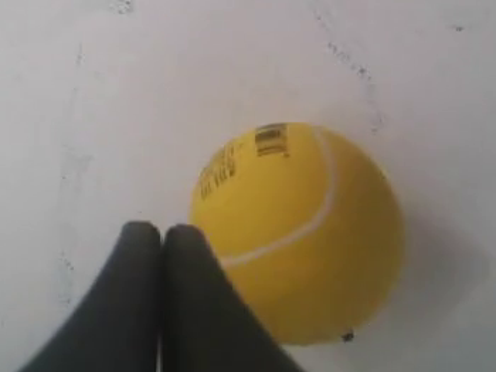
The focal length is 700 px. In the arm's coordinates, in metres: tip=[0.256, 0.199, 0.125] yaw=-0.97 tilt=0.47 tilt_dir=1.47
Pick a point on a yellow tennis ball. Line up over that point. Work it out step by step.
Yellow tennis ball: pixel (299, 230)
Spot straight below the gripper: (231, 216)
Gap right in the image: about 0.016 m
Gap up in the image: about -0.001 m
Image right, in the arm's axes = (cos(yaw), sin(yaw)) = (cos(-0.97), sin(-0.97)) = (0.565, -0.825)
Image up, in the arm's axes = (-sin(yaw), cos(yaw)) = (0.825, 0.565)
Move = gap right * image right + gap up * image up = 0.016 * (0.565, -0.825) + (-0.001) * (0.825, 0.565) = (0.008, -0.014) m
Goal = tip + move = (0.256, 0.199) + (0.008, -0.014) = (0.264, 0.185) m
Length of the move = sqrt(0.008^2 + (-0.014)^2) = 0.016 m
Lined up before moving (within 0.02 m)? 0.016 < 0.02, so yes
